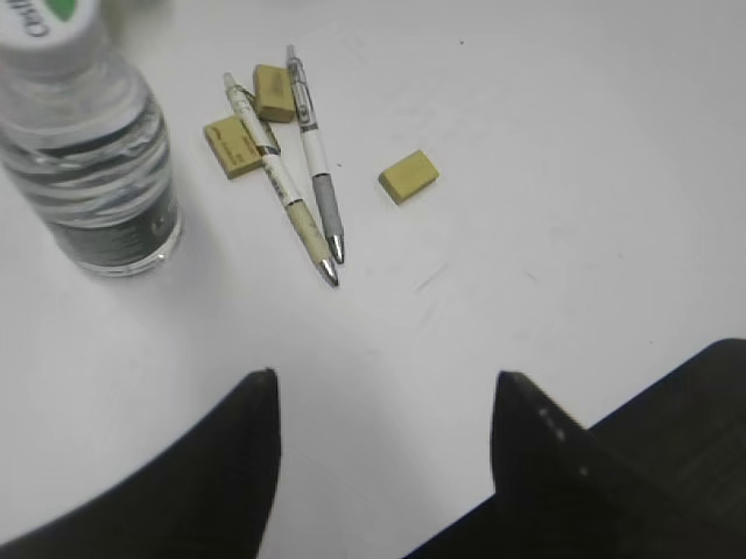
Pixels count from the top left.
left/right shift for the bottle = Left: 3.7 in
Camera frame vertical offset sign from the gripper axis for the white cap = Up
gripper centering move for the grey pen near (304,105) = Left: 1.8 in and up: 1.5 in
the white cap sideways distance from gripper = Left: 3.5 in
the bottle vert. offset from the gripper's centerline, wrist cam = Up: 1.8 in
